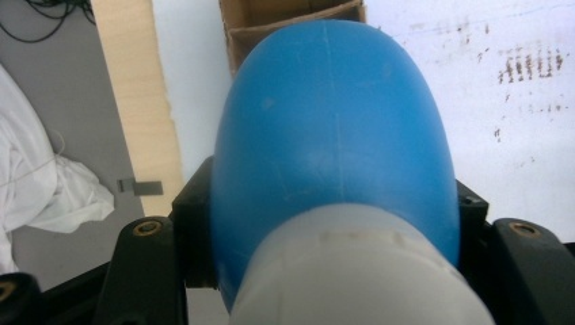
Could you tell me how far apart pixel (x=67, y=141) and pixel (x=58, y=278) really are? Give it in cm. Write numbers in words.
Answer:
Sixty-two centimetres.
Pick the nearer of pixel (x=545, y=224) and pixel (x=77, y=114).
Answer:
Pixel (x=545, y=224).
Tell me how far into the scene pixel (x=354, y=122) sits, measured from the camera. Give it in cm. Write numbers in words.
Answer:
Seven centimetres.
